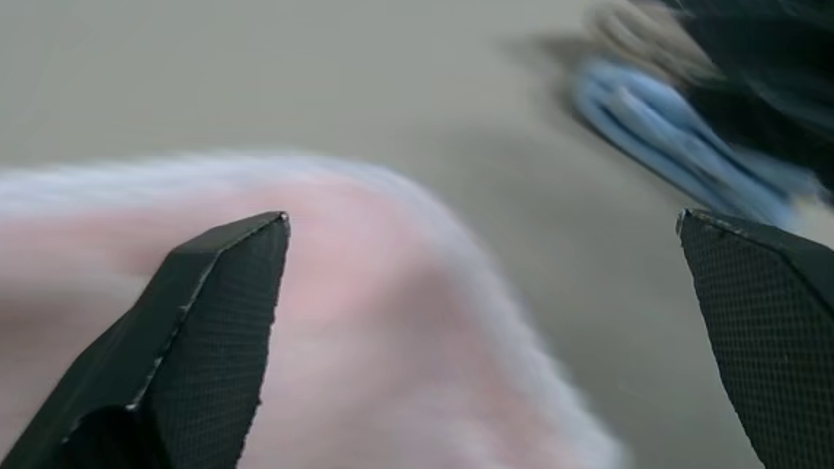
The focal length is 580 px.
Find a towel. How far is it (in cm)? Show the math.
Location: (644, 117)
Edges: (578, 79), (795, 212)
Size in pixels = sqrt((795 - 578)^2 + (212 - 79)^2) = 255 px
Actual size ≈ 16.3 cm
Depth = focal length * actual size / size in pixels = 580 * 16.3 / 255 = 37.1 cm
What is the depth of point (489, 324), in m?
0.21
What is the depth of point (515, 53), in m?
0.43
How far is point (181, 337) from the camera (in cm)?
6.3
